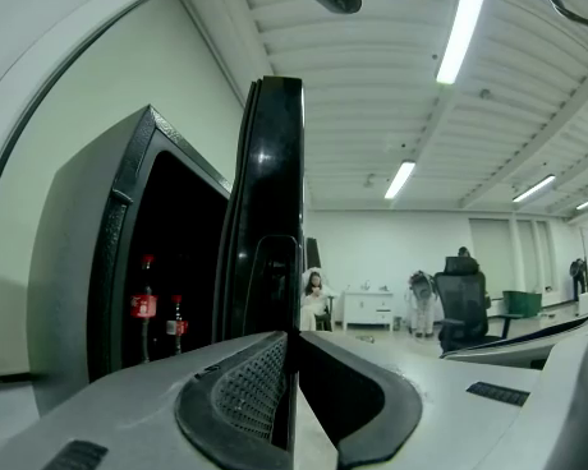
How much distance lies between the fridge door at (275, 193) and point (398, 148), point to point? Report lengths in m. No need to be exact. 3.4m.
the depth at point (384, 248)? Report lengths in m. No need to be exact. 4.0m.
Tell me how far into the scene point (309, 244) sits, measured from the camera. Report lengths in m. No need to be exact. 3.8m.
